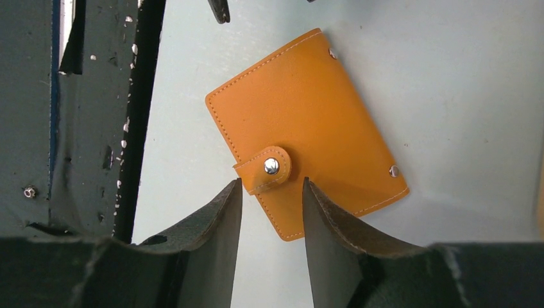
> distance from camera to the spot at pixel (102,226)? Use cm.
22.3 centimeters
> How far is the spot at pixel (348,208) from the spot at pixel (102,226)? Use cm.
19.5 centimeters
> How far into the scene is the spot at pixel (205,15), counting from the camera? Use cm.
16.4 centimeters
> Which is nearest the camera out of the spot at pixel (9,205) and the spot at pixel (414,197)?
The spot at pixel (414,197)
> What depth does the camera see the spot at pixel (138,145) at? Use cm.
20.0 centimeters
